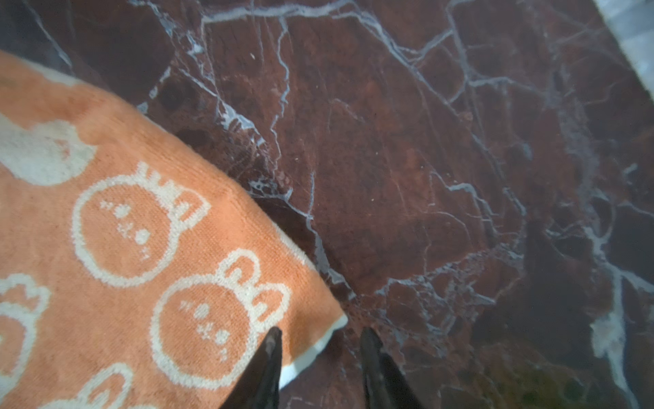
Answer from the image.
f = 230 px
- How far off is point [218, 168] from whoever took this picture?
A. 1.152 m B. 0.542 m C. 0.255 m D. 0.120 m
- D
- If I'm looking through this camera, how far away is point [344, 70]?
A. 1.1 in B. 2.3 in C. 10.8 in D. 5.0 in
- D
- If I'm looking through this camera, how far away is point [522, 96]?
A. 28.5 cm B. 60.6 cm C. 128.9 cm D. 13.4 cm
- D
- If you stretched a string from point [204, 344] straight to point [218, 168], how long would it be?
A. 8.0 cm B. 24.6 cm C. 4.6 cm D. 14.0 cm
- A
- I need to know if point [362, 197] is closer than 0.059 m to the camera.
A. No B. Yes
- A
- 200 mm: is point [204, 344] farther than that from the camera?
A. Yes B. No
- B
